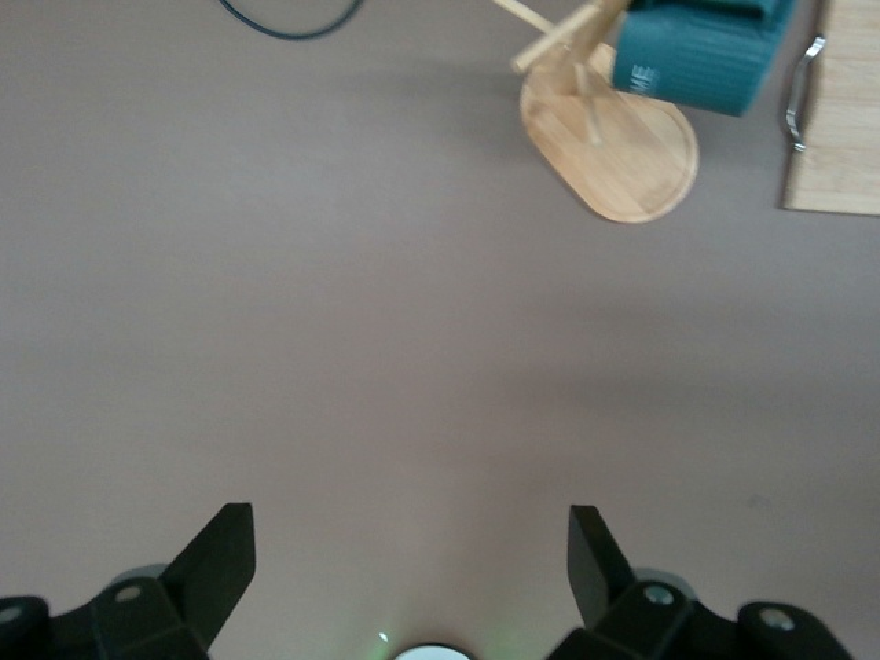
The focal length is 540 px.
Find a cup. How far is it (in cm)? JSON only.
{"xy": [703, 57], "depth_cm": 35.4}
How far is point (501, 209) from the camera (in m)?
0.618
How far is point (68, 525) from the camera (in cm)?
72.7
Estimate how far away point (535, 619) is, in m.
0.716
